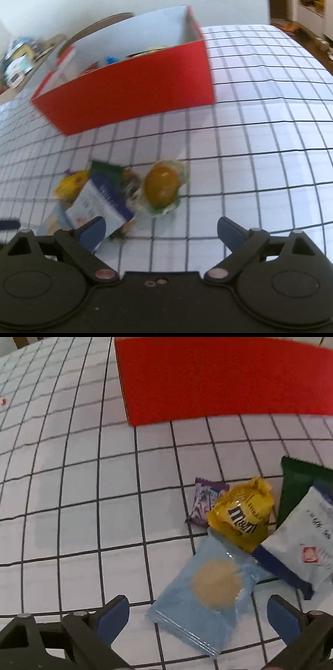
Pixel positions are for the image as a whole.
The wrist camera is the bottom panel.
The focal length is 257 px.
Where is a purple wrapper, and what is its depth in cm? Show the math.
Position in the image: (205, 500)
Opposite edges: (202, 527), (212, 481)
Apparent size = √((212 − 202)² + (527 − 481)²) = 47 px
Real size ≈ 3.9 cm
Distance from the camera = focal length × real size / apparent size = 257 × 3.9 / 47 = 21.3 cm
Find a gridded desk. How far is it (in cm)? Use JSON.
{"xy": [30, 500], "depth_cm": 21.0}
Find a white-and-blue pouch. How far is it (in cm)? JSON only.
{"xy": [311, 538], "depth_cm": 17.4}
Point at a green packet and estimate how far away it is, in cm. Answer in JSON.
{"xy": [296, 481], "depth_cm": 18.8}
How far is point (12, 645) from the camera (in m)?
0.067
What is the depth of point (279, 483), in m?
0.233
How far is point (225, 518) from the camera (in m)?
0.184
